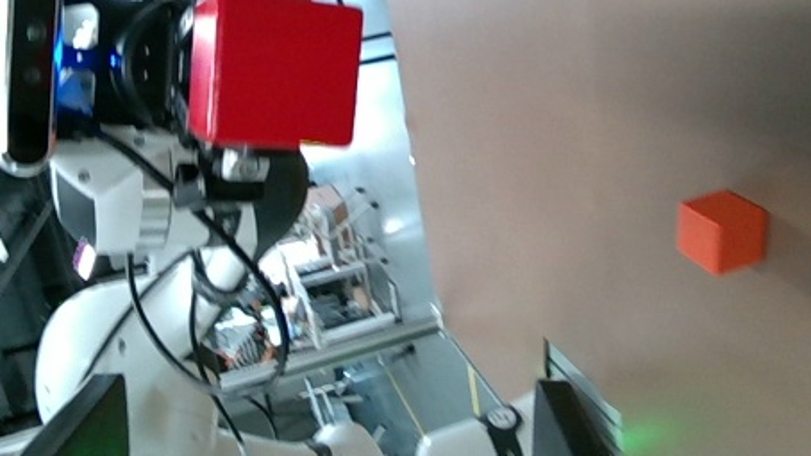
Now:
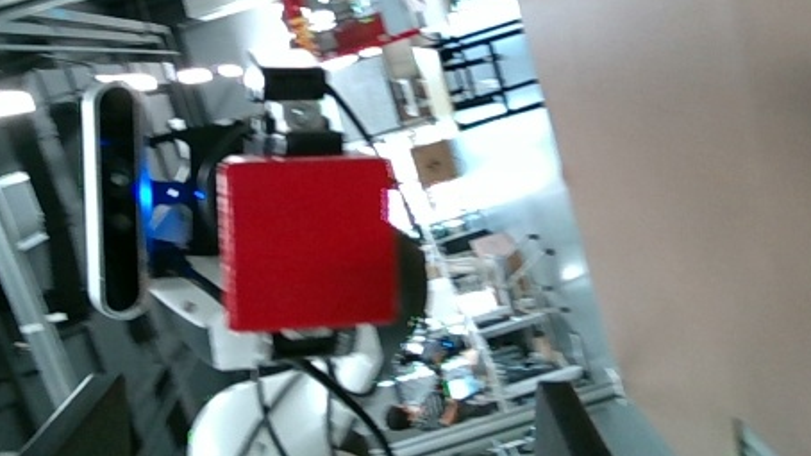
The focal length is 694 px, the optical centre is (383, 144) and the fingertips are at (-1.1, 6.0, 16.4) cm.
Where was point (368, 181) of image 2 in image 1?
[348, 25]
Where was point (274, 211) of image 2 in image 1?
[260, 38]
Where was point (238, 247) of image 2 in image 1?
[224, 66]
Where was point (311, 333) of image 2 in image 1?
[252, 172]
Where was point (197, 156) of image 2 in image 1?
[109, 24]
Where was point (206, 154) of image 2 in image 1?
[122, 22]
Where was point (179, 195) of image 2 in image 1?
[85, 62]
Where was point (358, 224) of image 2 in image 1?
[333, 60]
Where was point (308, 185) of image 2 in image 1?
[294, 18]
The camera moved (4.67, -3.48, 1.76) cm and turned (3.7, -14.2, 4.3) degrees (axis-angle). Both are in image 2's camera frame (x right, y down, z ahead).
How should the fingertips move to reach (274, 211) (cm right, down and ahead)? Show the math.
Same point in image 1: (260, 38)
Lens distortion: small
Without the rotation = (260, 38) rotated by (-3.7, 14.2, -4.3) degrees = (428, 88)
Shift in x = 428 - 274 = 154 px
Pixels from centre = 428 - 383 = 45 px
Depth = (focal length * move right - pixels from centre * move ahead) / shift = (694 * 4.67 - 45 * 1.76) / 154 = (3240.98 - 79.2) / 154 = 3161.78 / 154 = 20.5 cm
Right of the camera = (x - centre x) * depth / focal length = (274 - 383) * 20.5 / 694 = -3.2 cm
Down from the camera = (y - centre y) * depth / focal length = (211 - 144) * 20.5 / 694 = 2.0 cm
Offset = (right, down, depth) - fingertips = (-3.2, 2.0, 20.5) - (-1.1, 6.0, 16.4) = (-2.1, -4.0, 4.1) cm
Between the fingers? no
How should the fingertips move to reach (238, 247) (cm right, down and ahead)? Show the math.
Same point in image 1: (224, 66)
Lens distortion: small
Without the rotation = (224, 66) rotated by (-3.7, 14.2, -4.3) degrees = (395, 118)
Shift in x = 395 - 238 = 157 px
Pixels from centre = 395 - 383 = 12 px
Depth = (focal length * move right - pixels from centre * move ahead) / shift = (694 * 4.67 - 12 * 1.76) / 157 = (3240.98 - 21.12) / 157 = 3219.86 / 157 = 20.5 cm
Right of the camera = (x - centre x) * depth / focal length = (238 - 383) * 20.5 / 694 = -4.3 cm
Down from the camera = (y - centre y) * depth / focal length = (247 - 144) * 20.5 / 694 = 3.0 cm
Offset = (right, down, depth) - fingertips = (-4.3, 3.0, 20.5) - (-1.1, 6.0, 16.4) = (-3.2, -3.0, 4.1) cm
Between the fingers? no
